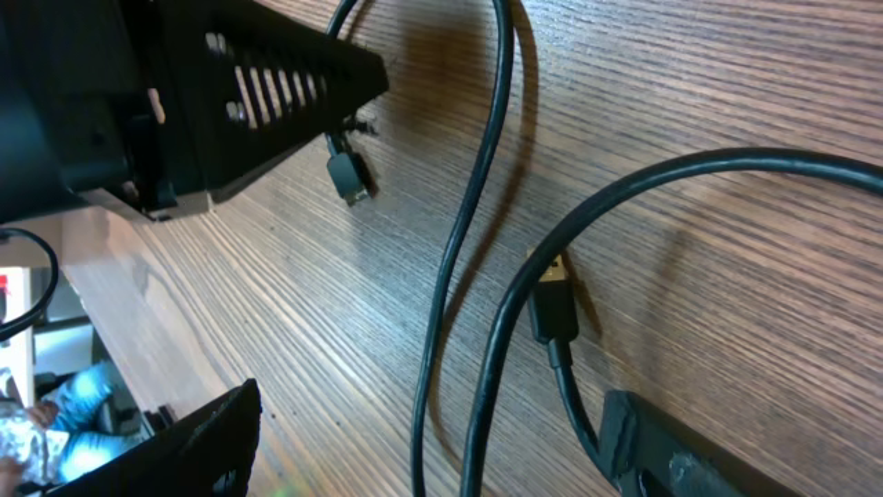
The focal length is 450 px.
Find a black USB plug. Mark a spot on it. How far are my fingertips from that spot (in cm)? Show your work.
Where the fingertips would meet: pixel (436, 411), depth ≈ 9.5 cm
Black USB plug: pixel (549, 303), depth ≈ 14.9 cm
Forward = object depth − fingertip depth = 14.9 − 9.5 = 5.4 cm
Right of the fingertips ≈ 3.8 cm
Down from the fingertips ≈ -1.6 cm
Total distance = √(forward² + right² + down²) = √(5.4² + 3.8² + (-1.6)²) = 6.8 cm
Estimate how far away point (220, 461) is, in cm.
7.8
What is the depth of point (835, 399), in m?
0.114
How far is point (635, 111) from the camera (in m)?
0.138
